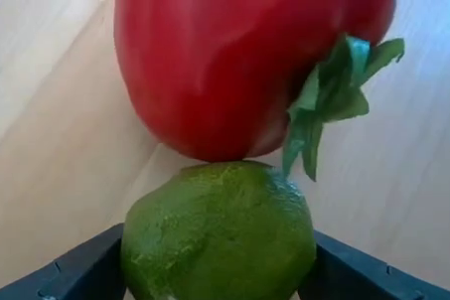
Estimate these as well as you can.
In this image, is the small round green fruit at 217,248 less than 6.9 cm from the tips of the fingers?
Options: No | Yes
Yes
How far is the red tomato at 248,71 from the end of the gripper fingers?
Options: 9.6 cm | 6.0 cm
6.0 cm
